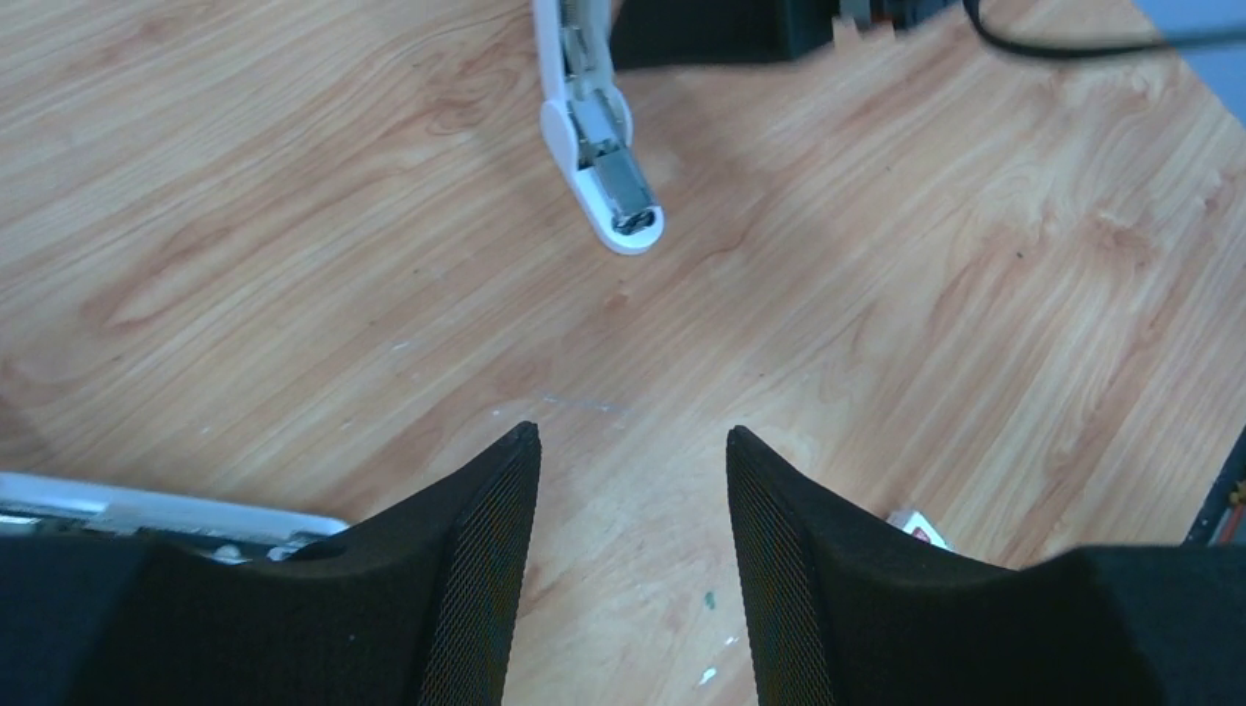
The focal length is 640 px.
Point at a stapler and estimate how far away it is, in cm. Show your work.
Location: (606, 169)
Edge pixels: (543, 137), (629, 116)
Size in pixels = sqrt((629 - 543)**2 + (137 - 116)**2) = 89 px
Physical size ~ 3.5 cm
Depth = focal length * physical size / size in pixels = 640 * 3.5 / 89 = 25.2 cm
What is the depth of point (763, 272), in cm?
27.3
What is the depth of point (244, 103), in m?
0.228
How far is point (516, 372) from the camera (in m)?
0.232
